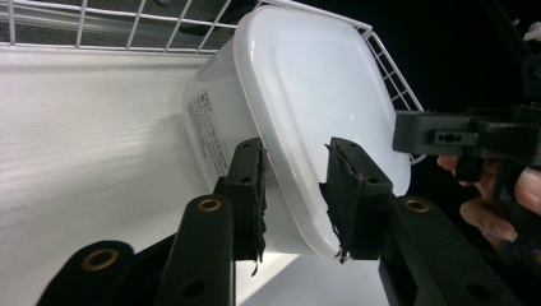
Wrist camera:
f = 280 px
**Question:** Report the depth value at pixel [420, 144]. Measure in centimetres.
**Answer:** Around 16.9 cm.

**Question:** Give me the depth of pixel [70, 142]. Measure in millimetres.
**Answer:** 289 mm or so.

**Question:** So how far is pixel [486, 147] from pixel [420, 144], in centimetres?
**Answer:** They're about 3.3 cm apart.

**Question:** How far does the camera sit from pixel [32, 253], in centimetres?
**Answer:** It's 23.4 cm away.

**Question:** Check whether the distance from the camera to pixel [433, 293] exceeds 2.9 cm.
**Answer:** yes

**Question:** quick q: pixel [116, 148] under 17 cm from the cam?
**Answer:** no

